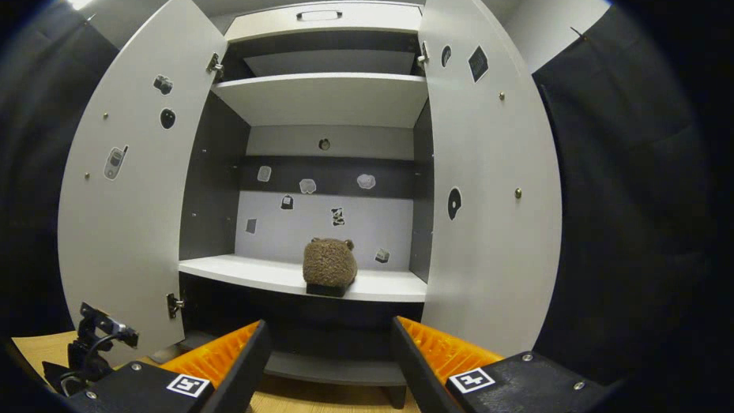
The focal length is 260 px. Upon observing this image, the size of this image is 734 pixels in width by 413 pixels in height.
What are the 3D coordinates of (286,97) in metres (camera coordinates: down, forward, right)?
(-0.296, 0.527, -0.183)

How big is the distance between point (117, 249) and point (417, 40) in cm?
77.4

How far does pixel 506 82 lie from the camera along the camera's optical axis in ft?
0.617

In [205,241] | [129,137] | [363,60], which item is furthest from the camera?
[363,60]

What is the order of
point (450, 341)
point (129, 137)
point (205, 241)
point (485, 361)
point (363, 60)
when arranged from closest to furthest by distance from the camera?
point (485, 361) → point (450, 341) → point (129, 137) → point (205, 241) → point (363, 60)

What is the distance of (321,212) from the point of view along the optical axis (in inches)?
27.24

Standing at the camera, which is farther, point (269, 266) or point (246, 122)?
point (246, 122)

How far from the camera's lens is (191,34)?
29.4 cm

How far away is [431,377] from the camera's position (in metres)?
0.082

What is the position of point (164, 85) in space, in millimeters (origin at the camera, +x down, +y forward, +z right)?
(-242, 281, -337)

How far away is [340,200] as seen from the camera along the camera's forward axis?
2.292 ft

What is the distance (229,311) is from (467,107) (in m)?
0.759

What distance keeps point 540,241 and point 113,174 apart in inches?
19.37

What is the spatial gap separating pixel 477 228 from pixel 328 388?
0.515m

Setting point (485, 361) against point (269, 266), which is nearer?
point (485, 361)

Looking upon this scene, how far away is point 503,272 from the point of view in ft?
0.664

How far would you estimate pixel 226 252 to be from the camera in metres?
0.613

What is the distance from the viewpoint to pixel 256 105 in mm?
552

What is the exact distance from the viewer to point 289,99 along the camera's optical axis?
53.9 cm

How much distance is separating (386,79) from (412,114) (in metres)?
0.184

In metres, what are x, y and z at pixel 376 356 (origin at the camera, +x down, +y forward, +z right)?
(0.371, 0.464, 0.035)

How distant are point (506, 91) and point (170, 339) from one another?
0.695m
